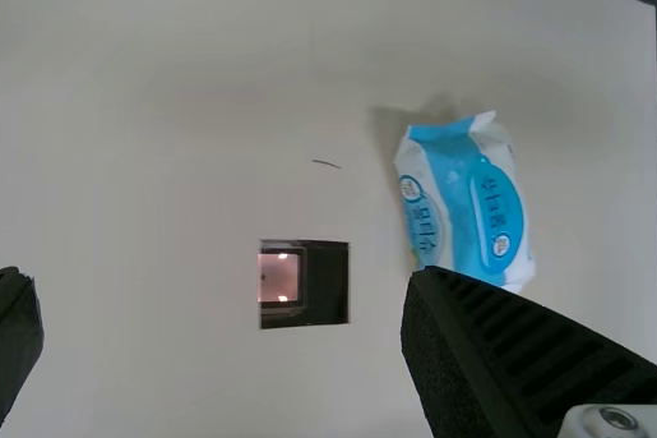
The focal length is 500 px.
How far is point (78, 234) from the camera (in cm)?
29.8
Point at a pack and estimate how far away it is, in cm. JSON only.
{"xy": [473, 207], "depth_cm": 33.9}
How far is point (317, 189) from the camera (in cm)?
36.0
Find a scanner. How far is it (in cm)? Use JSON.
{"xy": [294, 284], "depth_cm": 35.0}
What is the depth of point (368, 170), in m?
0.38
